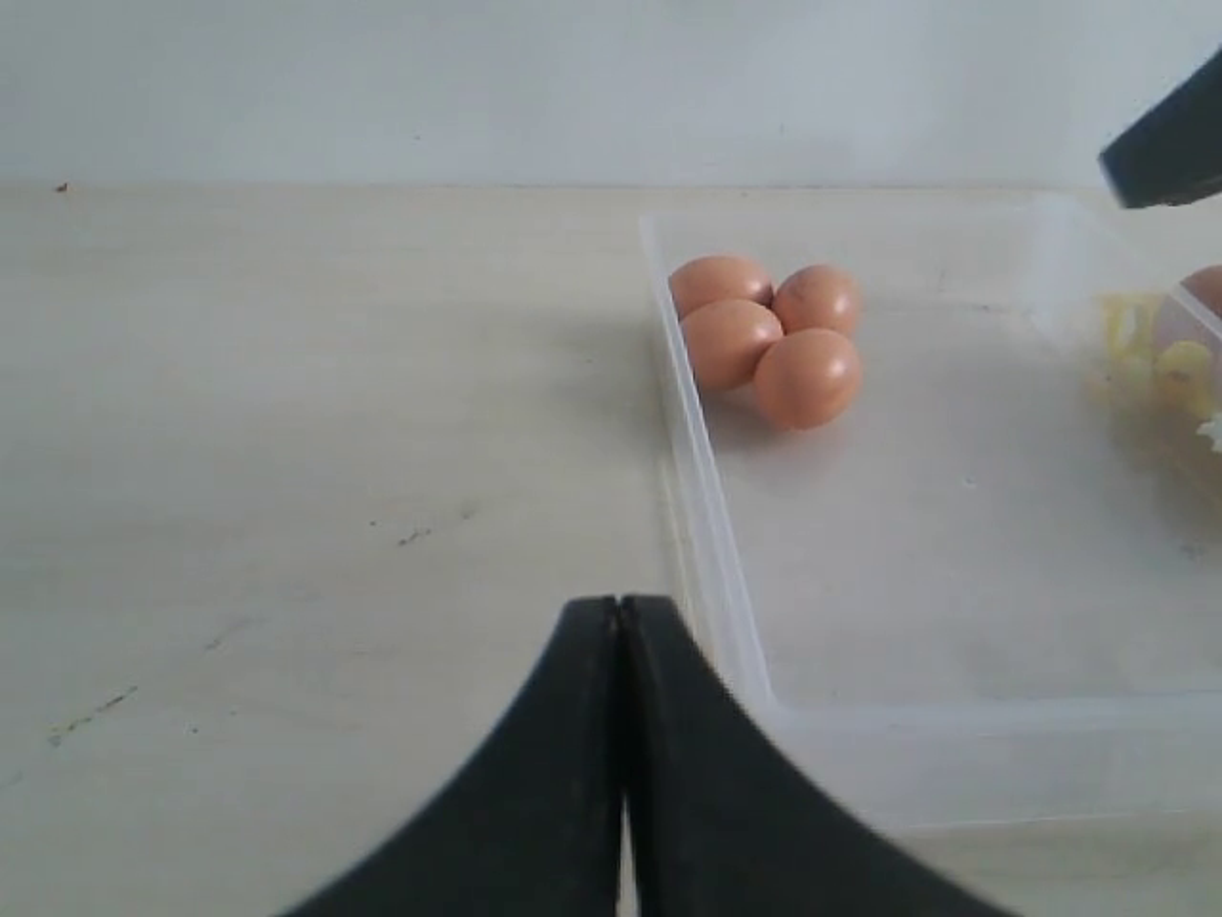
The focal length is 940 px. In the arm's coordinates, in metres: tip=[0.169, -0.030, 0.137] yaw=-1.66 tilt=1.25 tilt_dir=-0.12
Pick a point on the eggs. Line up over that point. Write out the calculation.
Eggs: at (764, 346)
Going straight down, the gripper lands: below the image
Gap right in the image ≈ 0.081 m
Gap up in the image ≈ 0.265 m
Image right, in the arm's axes = (cos(yaw), sin(yaw)) = (cos(-1.66), sin(-1.66)) = (-0.089, -0.996)
Image up, in the arm's axes = (-sin(yaw), cos(yaw)) = (0.996, -0.089)
Move = gap right × image right + gap up × image up = 0.081 × (-0.089, -0.996) + 0.265 × (0.996, -0.089) = (0.257, -0.104) m
Target = tip + move = (0.169, -0.030) + (0.257, -0.104) = (0.426, -0.134) m
Distance to move = √(0.257² + (-0.104)²) = 0.277 m
Lined up before the move (within 0.02 m)? 0.277 ≥ 0.02, so no
